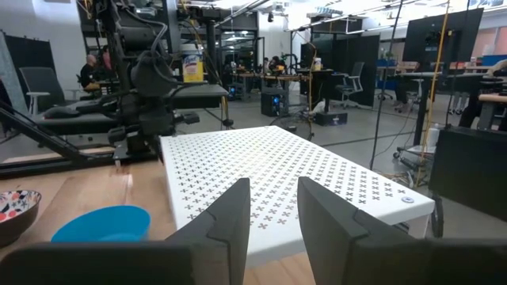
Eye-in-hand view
What's the distance from my viewpoint to the blue bowl located at [116, 222]? Tell me briefly.
Answer: Roughly 39.5 cm.
is the blue bowl located at [116, 222] on the gripper's right side
Yes or no?
Answer: no
vertical distance from gripper axis to the blue bowl located at [116, 222] (end-effector frame)? Answer in a sentence.
Answer: Move 19.7 cm down.
